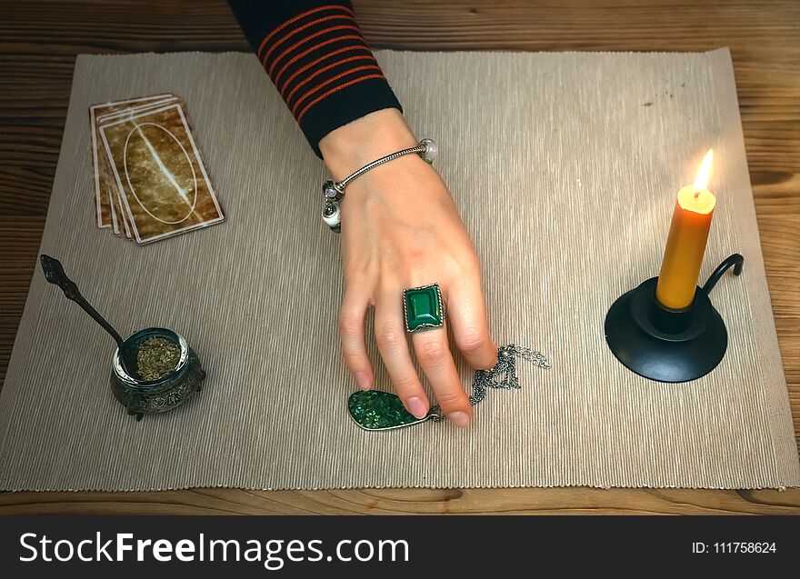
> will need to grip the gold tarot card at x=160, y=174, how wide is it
66 millimetres
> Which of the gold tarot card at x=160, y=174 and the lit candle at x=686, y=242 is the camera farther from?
the gold tarot card
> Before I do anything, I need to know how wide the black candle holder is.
77 millimetres
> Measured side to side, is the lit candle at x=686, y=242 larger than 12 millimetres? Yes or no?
yes
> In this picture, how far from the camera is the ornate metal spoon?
801 millimetres
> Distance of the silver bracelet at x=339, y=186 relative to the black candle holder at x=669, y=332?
245 millimetres
